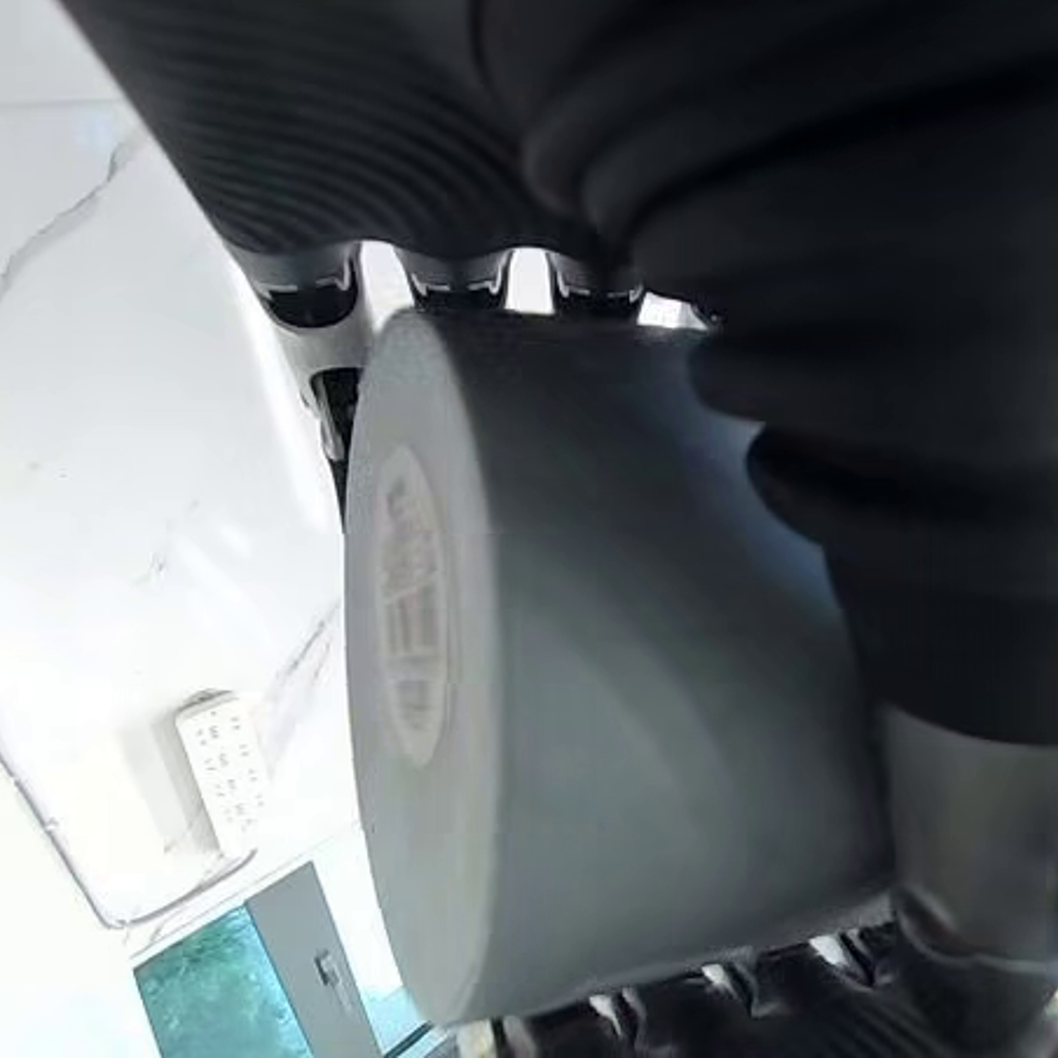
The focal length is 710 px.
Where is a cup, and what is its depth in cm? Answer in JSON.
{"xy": [572, 682], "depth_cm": 7.7}
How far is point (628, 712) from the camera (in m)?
0.08
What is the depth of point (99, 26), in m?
0.06
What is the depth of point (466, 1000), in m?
0.08
